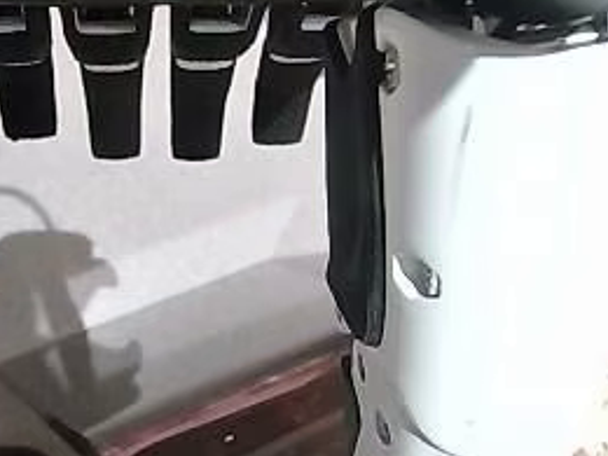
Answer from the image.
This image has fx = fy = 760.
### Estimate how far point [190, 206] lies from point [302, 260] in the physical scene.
About 11.6 cm.

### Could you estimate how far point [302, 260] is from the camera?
About 70.4 cm.

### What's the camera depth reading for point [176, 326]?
About 64.1 cm.

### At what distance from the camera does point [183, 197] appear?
About 66.4 cm.

